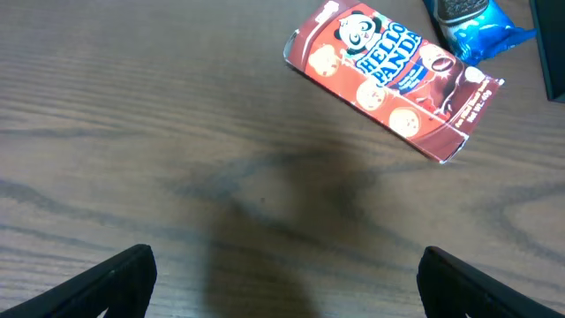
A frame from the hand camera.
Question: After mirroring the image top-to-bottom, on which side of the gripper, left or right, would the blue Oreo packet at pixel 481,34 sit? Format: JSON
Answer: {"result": "right"}

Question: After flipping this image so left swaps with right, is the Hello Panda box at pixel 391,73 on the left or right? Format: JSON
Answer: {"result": "left"}

